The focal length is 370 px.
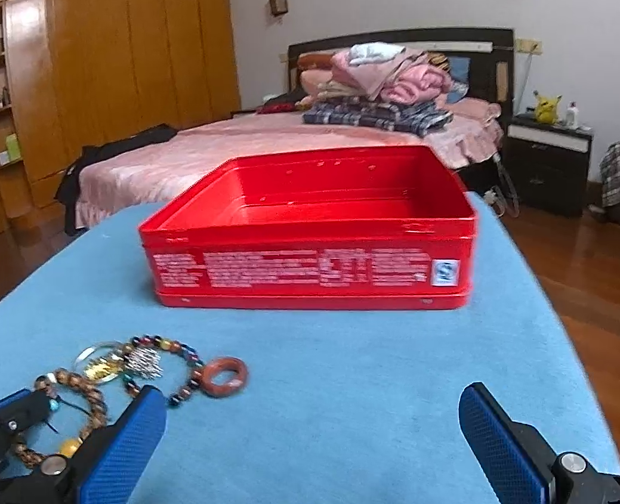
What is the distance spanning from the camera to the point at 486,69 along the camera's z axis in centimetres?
189.4

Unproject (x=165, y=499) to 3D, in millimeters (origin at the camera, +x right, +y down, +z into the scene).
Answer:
(-68, 113, 131)

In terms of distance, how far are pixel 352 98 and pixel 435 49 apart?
118.6 centimetres

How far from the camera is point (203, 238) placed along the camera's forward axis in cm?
24.3

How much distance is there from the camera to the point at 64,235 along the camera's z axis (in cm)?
228.9

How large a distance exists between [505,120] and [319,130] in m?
1.306

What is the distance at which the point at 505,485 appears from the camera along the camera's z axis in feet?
0.219

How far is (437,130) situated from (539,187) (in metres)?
0.749

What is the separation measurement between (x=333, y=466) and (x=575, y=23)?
2468 mm

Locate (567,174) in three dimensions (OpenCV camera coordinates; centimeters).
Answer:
(132.4, -43.3, 153.2)

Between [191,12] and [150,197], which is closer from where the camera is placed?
[150,197]

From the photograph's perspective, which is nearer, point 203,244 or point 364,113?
point 203,244

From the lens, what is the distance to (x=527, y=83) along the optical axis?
5.911ft

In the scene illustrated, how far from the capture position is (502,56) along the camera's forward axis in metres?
1.795

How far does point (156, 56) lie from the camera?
287.1 cm

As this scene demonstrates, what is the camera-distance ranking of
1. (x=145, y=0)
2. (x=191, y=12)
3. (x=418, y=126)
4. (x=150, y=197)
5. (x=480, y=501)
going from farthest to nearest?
(x=191, y=12), (x=145, y=0), (x=418, y=126), (x=150, y=197), (x=480, y=501)

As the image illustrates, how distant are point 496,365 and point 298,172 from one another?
32.7 centimetres

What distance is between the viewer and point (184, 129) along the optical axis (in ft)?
10.930

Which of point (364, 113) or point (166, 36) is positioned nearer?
point (364, 113)

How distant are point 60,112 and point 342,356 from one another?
3269 millimetres

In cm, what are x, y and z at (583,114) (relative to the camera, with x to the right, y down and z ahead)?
(161.4, -86.4, 161.9)

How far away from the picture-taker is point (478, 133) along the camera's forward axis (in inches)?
66.74

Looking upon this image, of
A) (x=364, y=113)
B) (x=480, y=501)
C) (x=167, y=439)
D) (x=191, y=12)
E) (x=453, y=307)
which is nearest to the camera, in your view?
(x=480, y=501)
